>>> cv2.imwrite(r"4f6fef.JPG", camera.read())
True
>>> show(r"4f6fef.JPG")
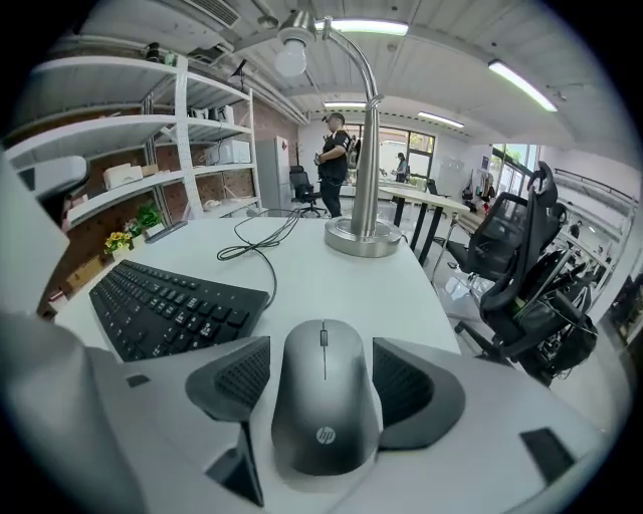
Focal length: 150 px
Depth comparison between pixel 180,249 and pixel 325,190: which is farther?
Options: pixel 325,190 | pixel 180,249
pixel 325,190
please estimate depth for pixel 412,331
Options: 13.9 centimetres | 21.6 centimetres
13.9 centimetres
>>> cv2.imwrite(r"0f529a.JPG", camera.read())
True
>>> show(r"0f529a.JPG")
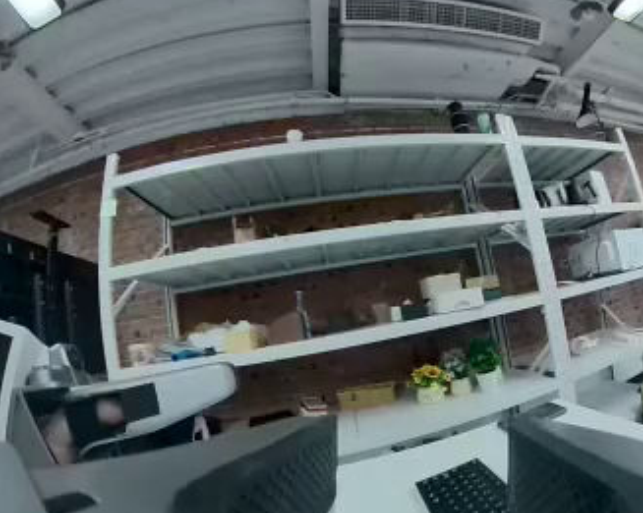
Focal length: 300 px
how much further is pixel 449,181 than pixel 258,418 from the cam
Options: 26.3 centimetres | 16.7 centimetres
26.3 centimetres
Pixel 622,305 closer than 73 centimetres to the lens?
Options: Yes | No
No
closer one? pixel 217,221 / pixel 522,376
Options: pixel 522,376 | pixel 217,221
pixel 522,376
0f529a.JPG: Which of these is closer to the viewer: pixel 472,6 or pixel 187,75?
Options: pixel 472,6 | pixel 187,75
pixel 472,6
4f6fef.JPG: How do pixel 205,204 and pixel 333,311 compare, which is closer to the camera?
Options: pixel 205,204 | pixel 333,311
pixel 333,311
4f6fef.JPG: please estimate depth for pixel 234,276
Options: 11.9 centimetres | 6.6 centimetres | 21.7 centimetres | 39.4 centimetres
21.7 centimetres
